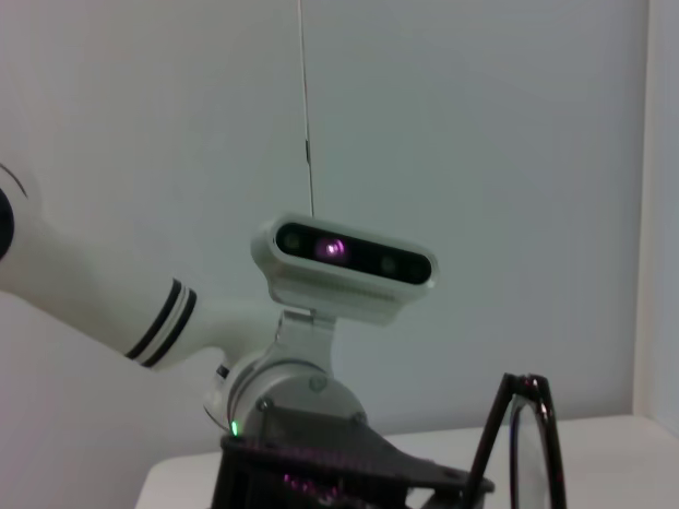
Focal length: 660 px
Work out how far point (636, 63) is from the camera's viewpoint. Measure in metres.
About 0.748 metres
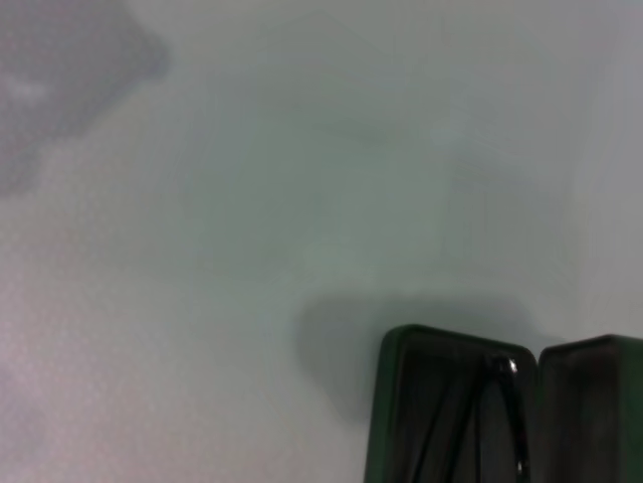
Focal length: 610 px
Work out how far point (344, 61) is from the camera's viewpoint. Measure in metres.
About 0.276 metres
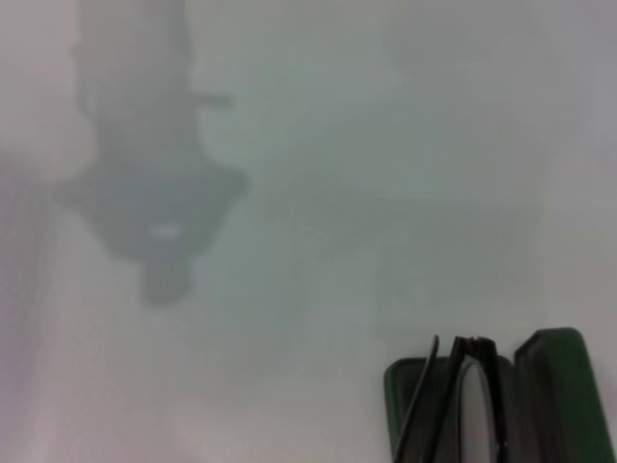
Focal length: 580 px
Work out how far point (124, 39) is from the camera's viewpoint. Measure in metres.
About 0.365 metres
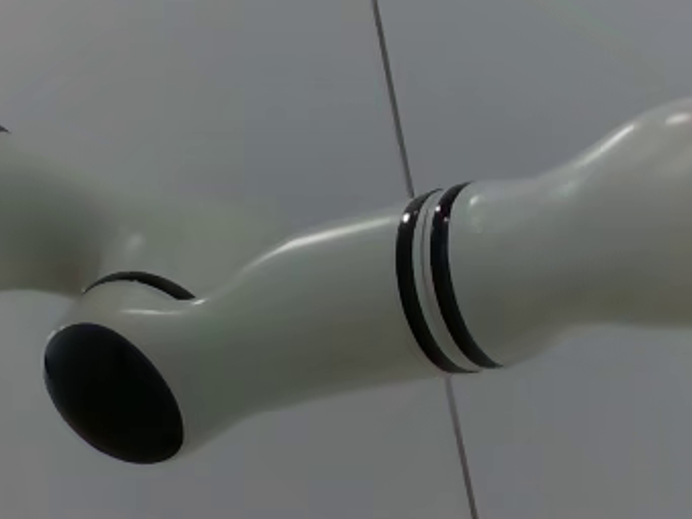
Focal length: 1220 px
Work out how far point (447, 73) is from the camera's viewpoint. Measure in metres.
About 0.871 metres
